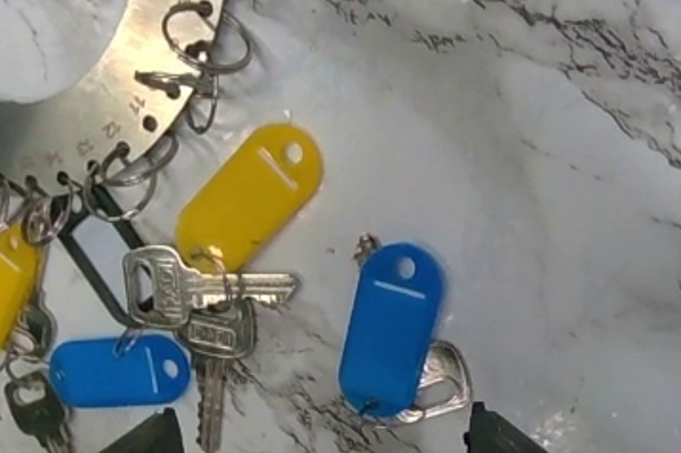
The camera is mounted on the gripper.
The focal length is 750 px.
Working rightmost-first in the camera view, which should be grasped before the other, the black tag at 96,244 or the yellow tag at 269,177?

the yellow tag

If this photo were flipped top-to-bottom, on which side would the black tag at 96,244 appear, left or right?

left

Rotate this image 180 degrees: would the yellow tag at 269,177 then appear higher than the blue key at 400,288?

no

